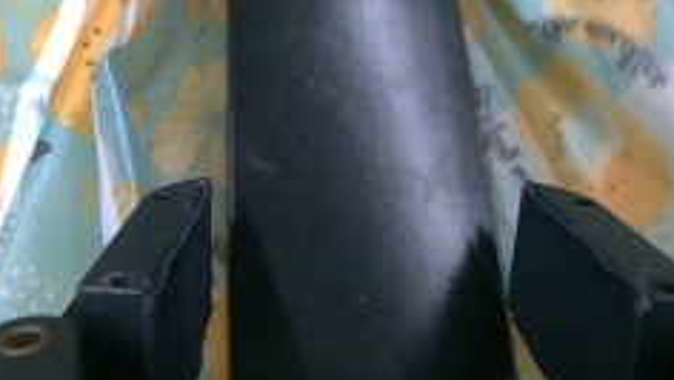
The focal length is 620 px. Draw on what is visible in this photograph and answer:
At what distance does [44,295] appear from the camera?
0.120m

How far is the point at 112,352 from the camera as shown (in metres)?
0.067

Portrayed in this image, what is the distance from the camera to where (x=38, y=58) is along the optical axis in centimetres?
16.6

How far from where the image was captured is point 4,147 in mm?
157

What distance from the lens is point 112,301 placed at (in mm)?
66

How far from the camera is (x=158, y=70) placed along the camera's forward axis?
0.148 metres

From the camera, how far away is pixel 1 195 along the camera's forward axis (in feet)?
0.504

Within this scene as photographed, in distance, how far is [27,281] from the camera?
4.69 inches
